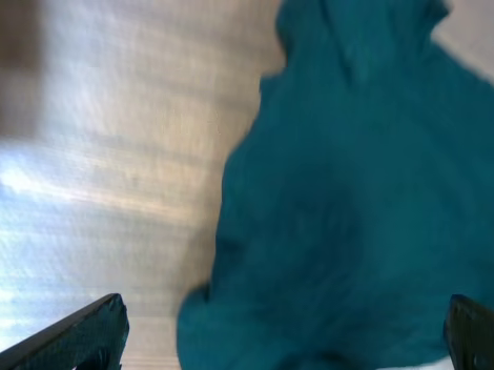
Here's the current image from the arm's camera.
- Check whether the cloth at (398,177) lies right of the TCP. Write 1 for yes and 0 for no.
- 1
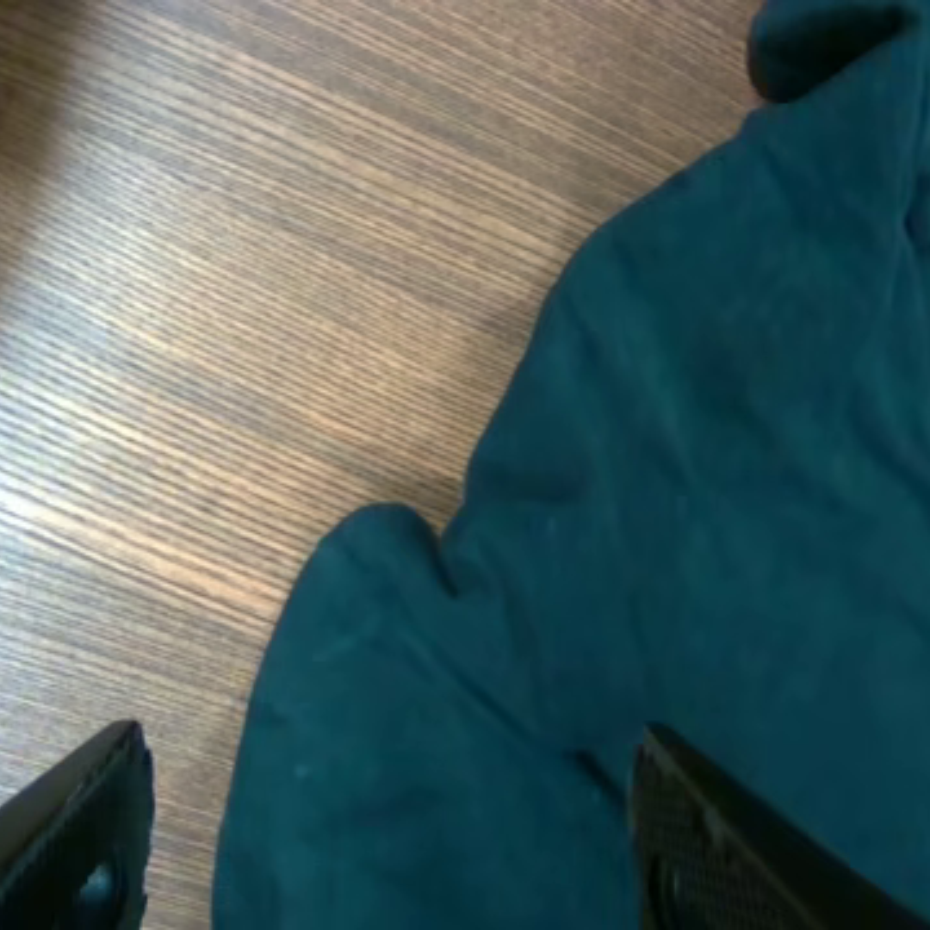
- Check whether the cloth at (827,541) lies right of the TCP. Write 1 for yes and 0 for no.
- 1
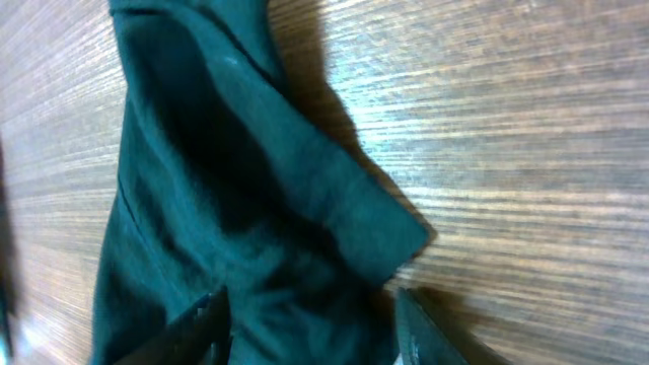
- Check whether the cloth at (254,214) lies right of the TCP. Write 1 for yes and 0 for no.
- 0
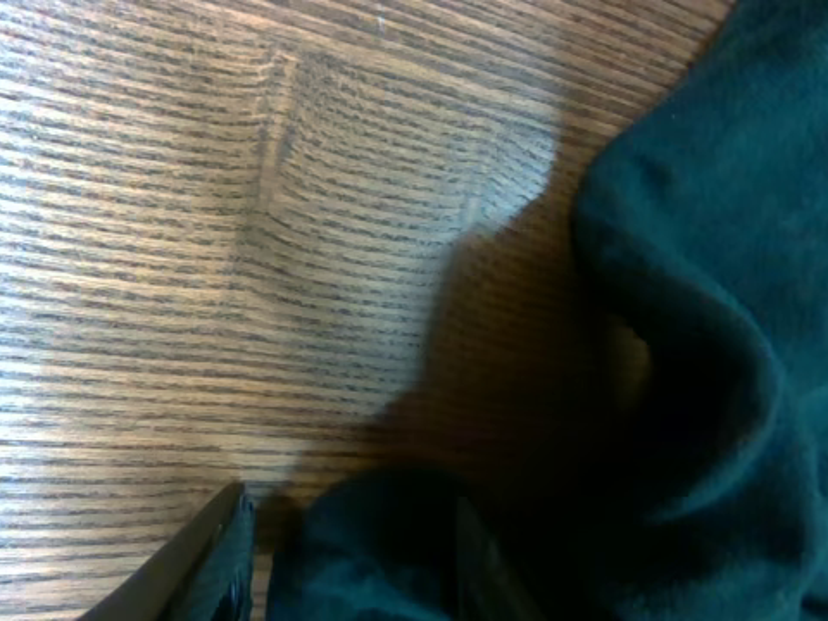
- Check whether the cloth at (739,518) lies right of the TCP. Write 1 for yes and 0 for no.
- 1
